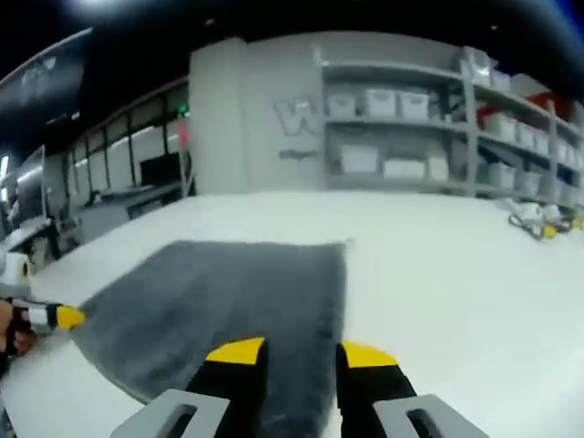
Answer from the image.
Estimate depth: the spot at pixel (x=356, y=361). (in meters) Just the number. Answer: 0.078
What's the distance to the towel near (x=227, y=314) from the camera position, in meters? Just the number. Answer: 0.255
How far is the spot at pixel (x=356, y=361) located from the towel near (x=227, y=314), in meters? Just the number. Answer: 0.215
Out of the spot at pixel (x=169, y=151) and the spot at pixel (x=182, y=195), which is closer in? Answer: spot at pixel (x=182, y=195)
